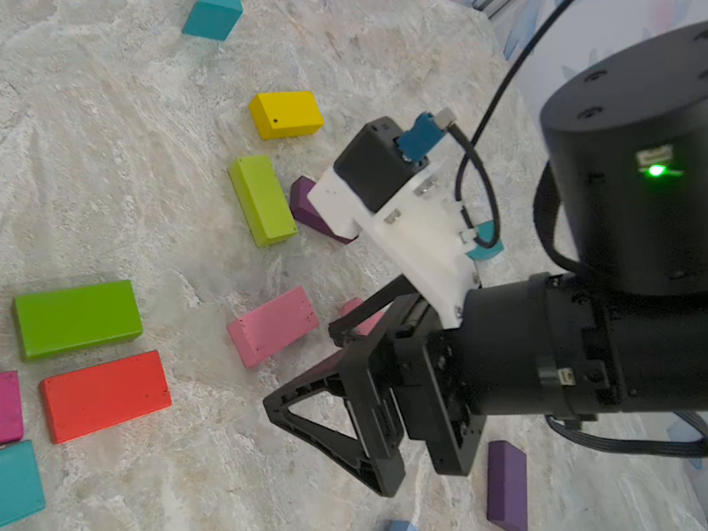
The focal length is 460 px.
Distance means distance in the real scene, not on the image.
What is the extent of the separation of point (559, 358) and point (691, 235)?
2.56 inches

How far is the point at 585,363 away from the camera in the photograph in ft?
0.680

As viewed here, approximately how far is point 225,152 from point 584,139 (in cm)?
23.8

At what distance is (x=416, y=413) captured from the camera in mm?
217

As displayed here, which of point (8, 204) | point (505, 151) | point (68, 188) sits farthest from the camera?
point (505, 151)

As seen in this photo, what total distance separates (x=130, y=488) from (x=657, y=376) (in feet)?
0.748

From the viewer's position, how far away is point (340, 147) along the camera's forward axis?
42.7 cm

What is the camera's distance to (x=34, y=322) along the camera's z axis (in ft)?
0.628

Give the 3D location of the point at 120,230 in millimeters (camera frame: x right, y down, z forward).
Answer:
(-139, -20, 254)

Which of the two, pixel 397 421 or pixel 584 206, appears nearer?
pixel 584 206

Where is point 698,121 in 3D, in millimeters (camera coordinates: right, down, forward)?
(84, -34, 148)

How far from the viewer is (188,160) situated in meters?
0.307

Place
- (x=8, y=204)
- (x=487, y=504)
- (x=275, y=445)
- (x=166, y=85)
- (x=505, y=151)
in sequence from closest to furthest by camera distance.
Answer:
1. (x=8, y=204)
2. (x=275, y=445)
3. (x=166, y=85)
4. (x=487, y=504)
5. (x=505, y=151)

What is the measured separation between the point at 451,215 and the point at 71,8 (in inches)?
10.70

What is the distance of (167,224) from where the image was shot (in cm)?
27.8

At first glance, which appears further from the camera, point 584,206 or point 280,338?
point 280,338

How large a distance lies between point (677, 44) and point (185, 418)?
24.8cm

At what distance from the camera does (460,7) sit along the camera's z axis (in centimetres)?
71.5

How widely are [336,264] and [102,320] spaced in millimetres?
196

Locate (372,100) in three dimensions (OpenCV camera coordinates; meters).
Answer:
(0.012, -0.152, 0.489)

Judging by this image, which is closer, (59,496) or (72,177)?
(59,496)

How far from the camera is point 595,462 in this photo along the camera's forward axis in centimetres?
53.2

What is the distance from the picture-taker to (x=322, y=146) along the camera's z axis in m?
0.411
